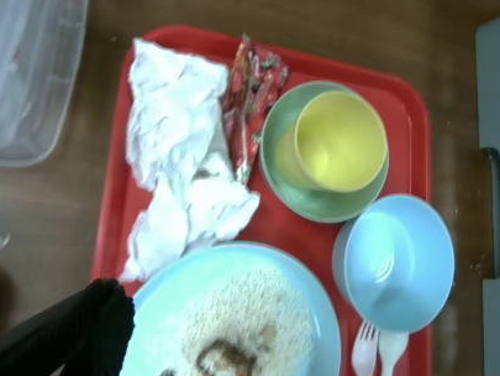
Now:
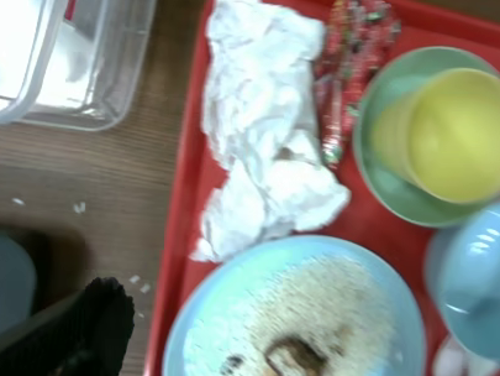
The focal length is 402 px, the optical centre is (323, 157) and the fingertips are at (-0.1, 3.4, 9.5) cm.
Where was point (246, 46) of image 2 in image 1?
[162, 89]
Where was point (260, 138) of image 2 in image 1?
[182, 158]
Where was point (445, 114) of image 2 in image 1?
[328, 129]
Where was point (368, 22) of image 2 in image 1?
[263, 69]
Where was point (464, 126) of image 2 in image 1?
[345, 140]
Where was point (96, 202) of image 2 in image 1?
[20, 236]
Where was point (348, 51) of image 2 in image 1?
[249, 91]
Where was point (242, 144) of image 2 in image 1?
[167, 162]
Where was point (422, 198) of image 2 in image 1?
[322, 200]
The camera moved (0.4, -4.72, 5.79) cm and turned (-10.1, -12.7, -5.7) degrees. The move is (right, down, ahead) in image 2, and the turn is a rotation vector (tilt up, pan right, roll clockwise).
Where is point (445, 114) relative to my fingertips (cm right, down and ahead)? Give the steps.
Same point in image 1: (328, 129)
Lens distortion: small
With the camera's turn undone = (328, 129) rotated by (10.1, 12.7, 5.7) degrees = (427, 59)
Shift in y = 59 - 114 = -55 px
Pixels from centre = 59 - 157 = -98 px
Depth = (focal length * move down - pixels from centre * move ahead) / shift = (402 * (-4.72) - (-98) * 5.79) / (-55) = (-1897.44 - (-567.42)) / (-55) = -1330.02 / (-55) = 24.2 cm
Right of the camera = (x - centre x) * depth / focal length = (445 - 323) * 24.2 / 402 = 7.3 cm
Down from the camera = (y - centre y) * depth / focal length = (114 - 157) * 24.2 / 402 = -2.6 cm
From the fingertips = (right, down, depth) - fingertips = (7.3, -2.6, 24.2) - (-0.1, 3.4, 9.5) = (7.4, -6.0, 14.7) cm
Between the fingers? no
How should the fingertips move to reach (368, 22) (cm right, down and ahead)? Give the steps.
Same point in image 1: (263, 69)
Lens distortion: small
With the camera's turn undone = (263, 69) rotated by (10.1, 12.7, 5.7) degrees = (365, -10)
Shift in y = -10 - 22 = -32 px
Pixels from centre = -10 - 157 = -167 px
Depth = (focal length * move down - pixels from centre * move ahead) / shift = (402 * (-4.72) - (-167) * 5.79) / (-32) = (-1897.44 - (-966.93)) / (-32) = -930.51 / (-32) = 29.1 cm
Right of the camera = (x - centre x) * depth / focal length = (368 - 323) * 29.1 / 402 = 3.3 cm
Down from the camera = (y - centre y) * depth / focal length = (22 - 157) * 29.1 / 402 = -9.8 cm
From the fingertips = (right, down, depth) - fingertips = (3.3, -9.8, 29.1) - (-0.1, 3.4, 9.5) = (3.4, -13.2, 19.6) cm
Between the fingers? no
